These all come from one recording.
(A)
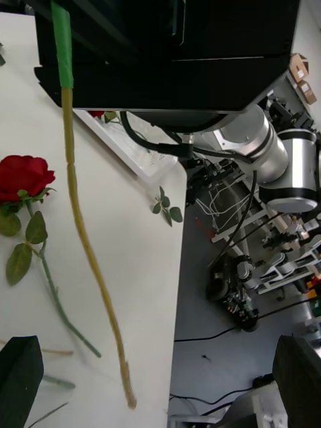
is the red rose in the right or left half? left
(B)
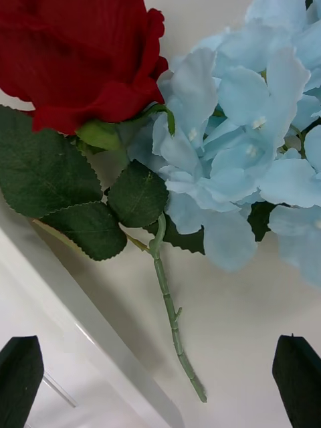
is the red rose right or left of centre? left
